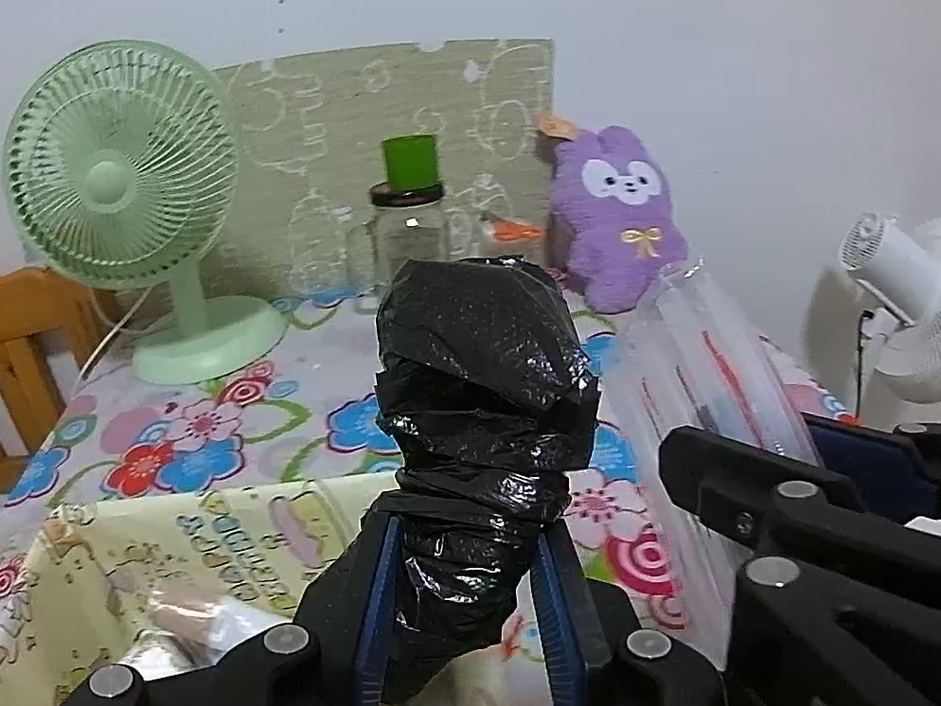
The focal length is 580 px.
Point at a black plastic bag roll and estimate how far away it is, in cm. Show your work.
Position in the image: (488, 391)
Endpoints: (487, 260), (487, 644)
Span in pixels = 644 - 260 = 384 px
Physical span ≈ 7.8 cm
Depth = focal length * physical span / span in pixels = 580 * 7.8 / 384 = 11.8 cm
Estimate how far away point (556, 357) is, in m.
0.111
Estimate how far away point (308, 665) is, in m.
0.074
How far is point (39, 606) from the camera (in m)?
0.188
